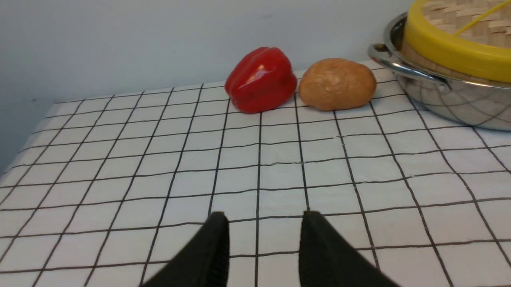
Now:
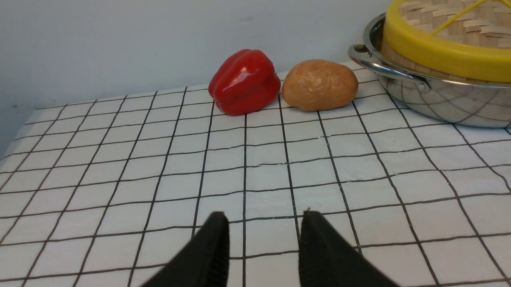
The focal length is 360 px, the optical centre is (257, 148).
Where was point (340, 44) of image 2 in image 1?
[357, 43]
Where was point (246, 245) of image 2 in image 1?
[259, 243]
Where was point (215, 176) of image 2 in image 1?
[229, 174]
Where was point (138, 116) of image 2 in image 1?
[154, 113]
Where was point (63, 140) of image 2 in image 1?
[80, 135]
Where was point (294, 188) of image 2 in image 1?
[307, 187]
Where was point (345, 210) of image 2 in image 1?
[360, 211]
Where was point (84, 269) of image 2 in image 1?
[99, 262]
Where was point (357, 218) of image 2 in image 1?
[372, 219]
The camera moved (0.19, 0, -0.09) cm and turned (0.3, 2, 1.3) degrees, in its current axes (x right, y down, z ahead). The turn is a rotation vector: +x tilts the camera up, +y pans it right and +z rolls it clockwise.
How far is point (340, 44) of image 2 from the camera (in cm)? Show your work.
Same point in image 1: (357, 43)
Lens distortion: small
Corrected for the turn = (357, 43) rotated by (-0.3, -2, -1.3) degrees = (341, 44)
Disparity in x = 341 - 340 = 1 px, too small to triangulate
Depth ~ 55.8 cm
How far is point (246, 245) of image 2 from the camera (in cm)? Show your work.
Same point in image 1: (259, 243)
Lens distortion: small
Corrected for the turn = (259, 243) rotated by (-0.3, -2, -1.3) degrees = (249, 245)
Disparity in x = 249 - 246 = 3 px, too small to triangulate
Depth ~ 30.4 cm
